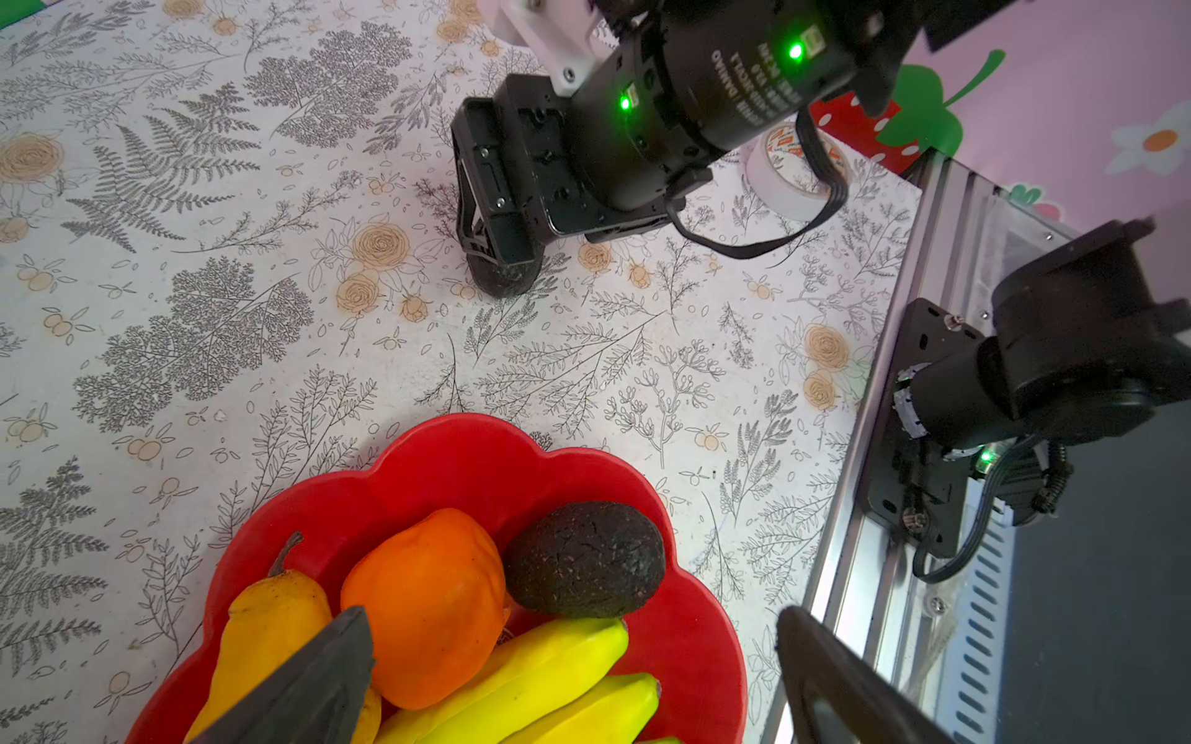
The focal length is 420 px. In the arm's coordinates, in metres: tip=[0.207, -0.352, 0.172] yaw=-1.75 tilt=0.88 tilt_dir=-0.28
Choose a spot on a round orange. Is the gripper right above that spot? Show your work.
Round orange: pixel (428, 584)
Where the gripper would land: (547, 599)
Offset right in the picture: about -0.053 m
Offset up in the picture: about 0.007 m
Picture right, in the arm's axes = (cos(yaw), sin(yaw)) = (cos(-1.75), sin(-1.75)) = (-0.178, -0.984)
Picture up, in the arm's axes = (-sin(yaw), cos(yaw)) = (0.984, -0.178)
Move = offset right * picture right + offset up * picture up = -0.053 * (-0.178, -0.984) + 0.007 * (0.984, -0.178) = (0.016, 0.051) m
New position = tip + move = (0.207, -0.352) + (0.016, 0.051) = (0.223, -0.301) m
Distance to move = sqrt(0.016^2 + 0.051^2) = 0.053 m
Lined up (within 0.02 m)? 0.053 >= 0.02, so no
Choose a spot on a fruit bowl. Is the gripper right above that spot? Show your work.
Fruit bowl: pixel (465, 460)
Where the gripper would land: (547, 599)
Offset right in the picture: about -0.046 m
Offset up in the picture: about 0.063 m
Picture right, in the arm's axes = (cos(yaw), sin(yaw)) = (cos(-1.75), sin(-1.75)) = (-0.178, -0.984)
Picture up, in the arm's axes = (-sin(yaw), cos(yaw)) = (0.984, -0.178)
Move = offset right * picture right + offset up * picture up = -0.046 * (-0.178, -0.984) + 0.063 * (0.984, -0.178) = (0.070, 0.034) m
New position = tip + move = (0.207, -0.352) + (0.070, 0.034) = (0.277, -0.318) m
Distance to move = sqrt(0.070^2 + 0.034^2) = 0.078 m
Lined up (within 0.02 m)? 0.078 >= 0.02, so no
